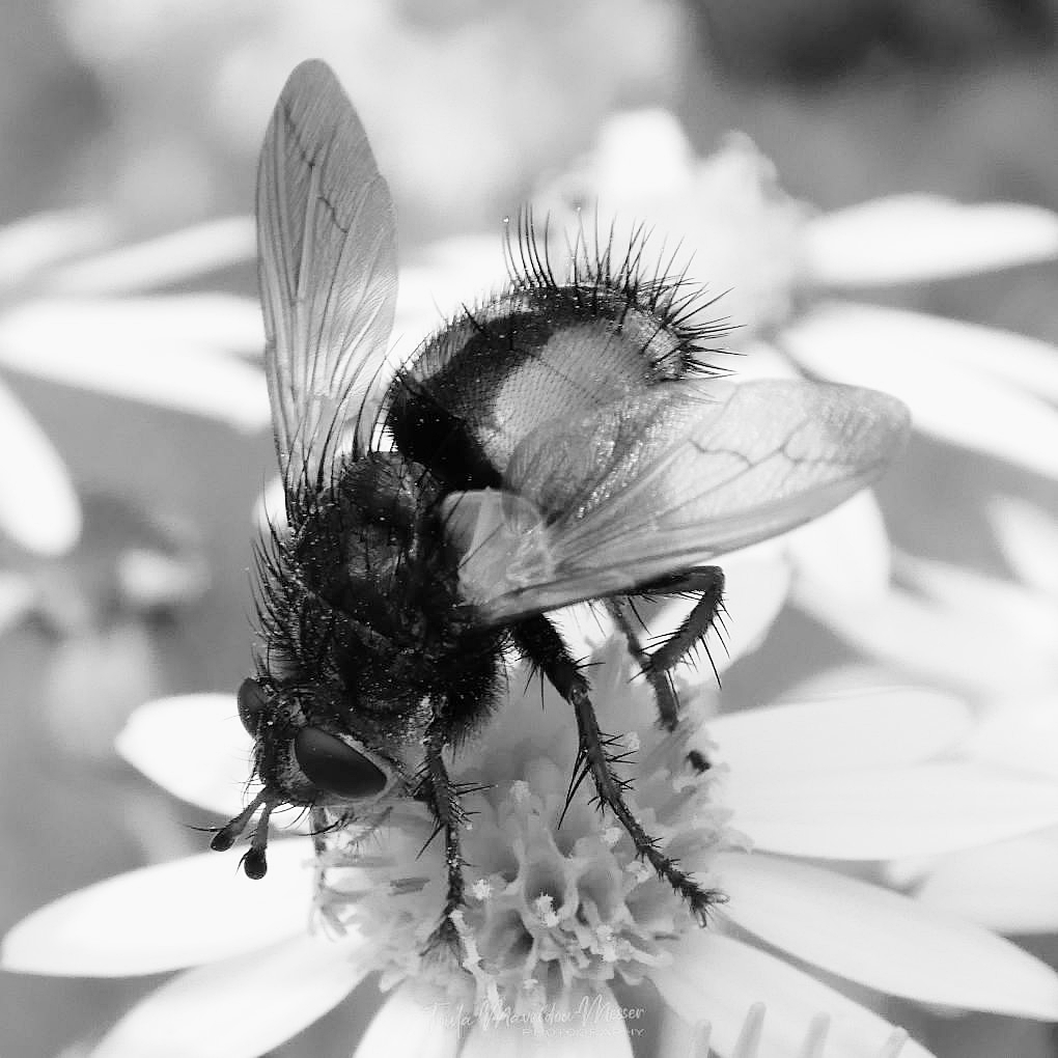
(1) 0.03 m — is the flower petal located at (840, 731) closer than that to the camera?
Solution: No
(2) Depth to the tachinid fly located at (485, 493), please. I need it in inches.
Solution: 1.9 in
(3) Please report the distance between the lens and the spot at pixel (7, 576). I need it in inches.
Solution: 2.8 in
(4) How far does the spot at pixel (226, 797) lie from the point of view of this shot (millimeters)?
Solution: 58 mm
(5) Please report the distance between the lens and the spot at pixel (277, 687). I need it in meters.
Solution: 0.051 m
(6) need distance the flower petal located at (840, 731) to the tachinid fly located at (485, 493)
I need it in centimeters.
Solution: 1.2 cm
